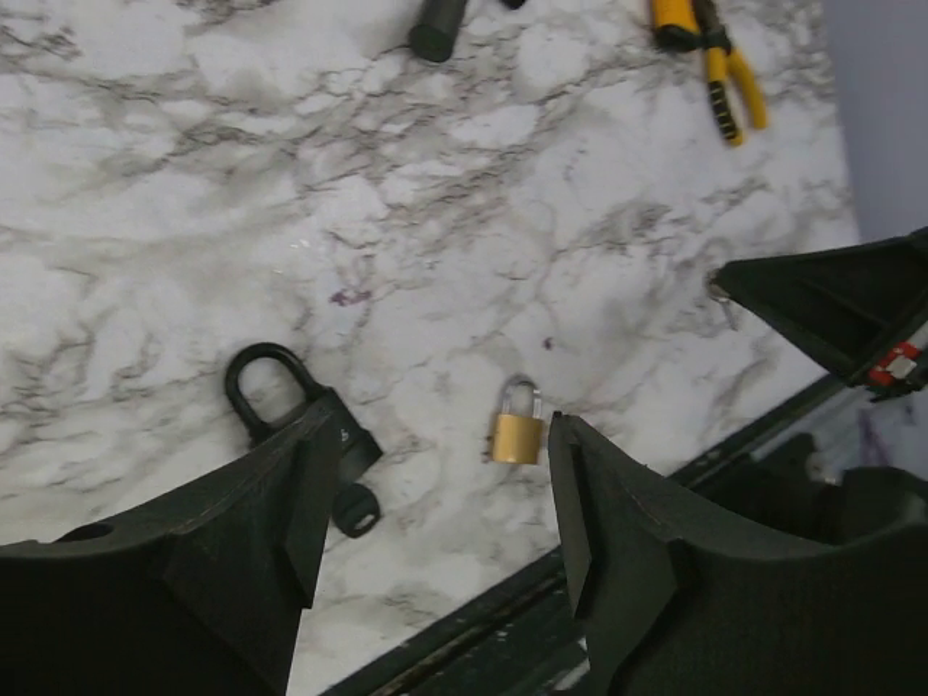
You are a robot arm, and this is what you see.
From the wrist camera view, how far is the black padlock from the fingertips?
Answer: about 18.1 cm
